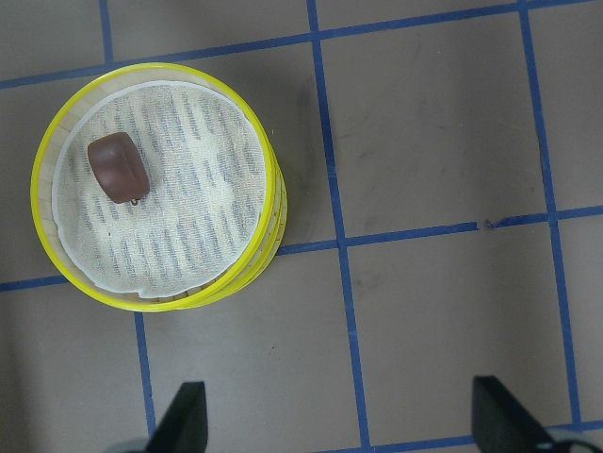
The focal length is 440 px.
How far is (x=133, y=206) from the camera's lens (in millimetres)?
416

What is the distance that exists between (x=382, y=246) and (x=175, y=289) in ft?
0.755

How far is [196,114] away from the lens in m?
0.418

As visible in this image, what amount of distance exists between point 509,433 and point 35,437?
58.0 cm

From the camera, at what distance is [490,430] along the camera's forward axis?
0.132m

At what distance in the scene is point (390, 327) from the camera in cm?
49.5

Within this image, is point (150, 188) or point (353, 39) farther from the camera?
point (353, 39)

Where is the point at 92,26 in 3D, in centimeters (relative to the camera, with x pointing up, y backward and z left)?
(23.1, -50.9, 25.2)

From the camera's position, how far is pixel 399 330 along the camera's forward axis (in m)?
0.494

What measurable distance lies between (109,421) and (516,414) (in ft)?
1.699

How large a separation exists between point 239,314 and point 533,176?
368mm

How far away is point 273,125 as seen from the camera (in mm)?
500

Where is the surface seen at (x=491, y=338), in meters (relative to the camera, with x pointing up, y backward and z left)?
(-0.129, -0.490, -0.207)

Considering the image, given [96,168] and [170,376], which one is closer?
[96,168]

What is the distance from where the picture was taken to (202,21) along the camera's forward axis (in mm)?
503

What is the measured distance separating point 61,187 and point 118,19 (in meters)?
0.225

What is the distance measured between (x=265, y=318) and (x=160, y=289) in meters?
0.140

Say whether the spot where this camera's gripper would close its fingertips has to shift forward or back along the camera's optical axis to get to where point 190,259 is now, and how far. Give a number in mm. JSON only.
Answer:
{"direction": "forward", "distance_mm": 251}

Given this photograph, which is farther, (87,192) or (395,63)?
(395,63)

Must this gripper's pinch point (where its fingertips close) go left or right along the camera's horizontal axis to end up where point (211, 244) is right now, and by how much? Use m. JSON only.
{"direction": "left", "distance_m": 0.101}

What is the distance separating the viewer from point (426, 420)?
493 millimetres

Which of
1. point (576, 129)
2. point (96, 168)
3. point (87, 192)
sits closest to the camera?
point (96, 168)

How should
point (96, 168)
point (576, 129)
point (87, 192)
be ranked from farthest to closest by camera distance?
point (576, 129) > point (87, 192) > point (96, 168)

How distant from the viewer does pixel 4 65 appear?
1.684 ft

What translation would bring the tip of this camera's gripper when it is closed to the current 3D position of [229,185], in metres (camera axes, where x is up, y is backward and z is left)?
(0.096, -0.254, 0.085)

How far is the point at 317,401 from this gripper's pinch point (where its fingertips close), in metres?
0.368

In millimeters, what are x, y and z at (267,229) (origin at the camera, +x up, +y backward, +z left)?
(-5, -377, 35)
